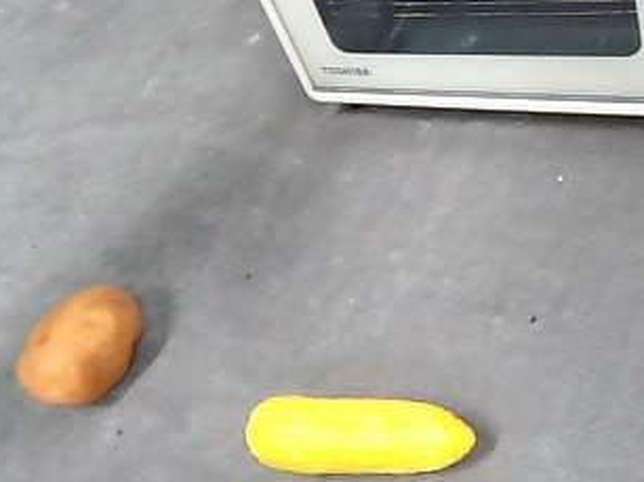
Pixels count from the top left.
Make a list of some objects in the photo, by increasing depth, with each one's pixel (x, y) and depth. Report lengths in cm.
- yellow corn: [297, 434]; 52.8 cm
- brown potato: [85, 344]; 61.6 cm

